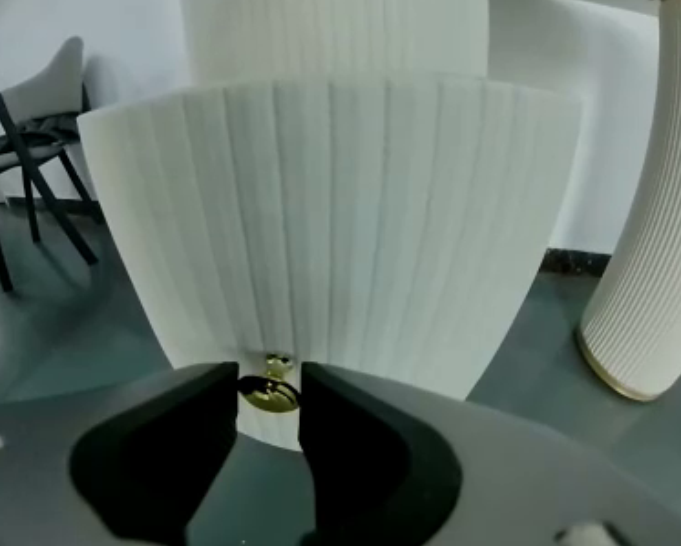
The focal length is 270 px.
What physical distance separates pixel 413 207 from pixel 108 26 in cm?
117.5

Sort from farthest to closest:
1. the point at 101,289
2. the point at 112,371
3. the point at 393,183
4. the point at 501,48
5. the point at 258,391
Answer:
the point at 101,289, the point at 501,48, the point at 112,371, the point at 258,391, the point at 393,183

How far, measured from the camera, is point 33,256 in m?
0.661

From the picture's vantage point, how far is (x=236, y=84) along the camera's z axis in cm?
6.4

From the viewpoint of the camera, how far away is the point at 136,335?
52.1 cm

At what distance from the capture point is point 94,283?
24.40 inches

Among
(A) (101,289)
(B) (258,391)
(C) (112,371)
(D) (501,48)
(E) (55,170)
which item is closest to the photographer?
(B) (258,391)

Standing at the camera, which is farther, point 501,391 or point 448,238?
point 501,391

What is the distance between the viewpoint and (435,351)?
126 millimetres

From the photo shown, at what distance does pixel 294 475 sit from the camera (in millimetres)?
407

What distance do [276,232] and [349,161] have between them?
0.034 metres

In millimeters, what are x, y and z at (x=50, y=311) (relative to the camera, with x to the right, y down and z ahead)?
(-787, 146, 508)

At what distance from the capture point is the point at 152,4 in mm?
453

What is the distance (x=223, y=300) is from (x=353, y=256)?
0.174ft

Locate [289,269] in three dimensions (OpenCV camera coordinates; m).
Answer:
(-0.018, -0.001, 0.098)

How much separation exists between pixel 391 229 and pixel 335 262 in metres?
0.022

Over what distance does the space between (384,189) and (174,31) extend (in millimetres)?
920

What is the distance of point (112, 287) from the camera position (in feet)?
2.035

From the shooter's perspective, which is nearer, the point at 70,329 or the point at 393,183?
the point at 393,183

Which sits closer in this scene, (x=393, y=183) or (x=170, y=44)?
(x=393, y=183)

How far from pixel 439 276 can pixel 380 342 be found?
0.036 meters

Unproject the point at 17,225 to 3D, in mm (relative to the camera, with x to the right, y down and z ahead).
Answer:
(-1650, -179, 804)

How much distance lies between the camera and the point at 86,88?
61.7cm
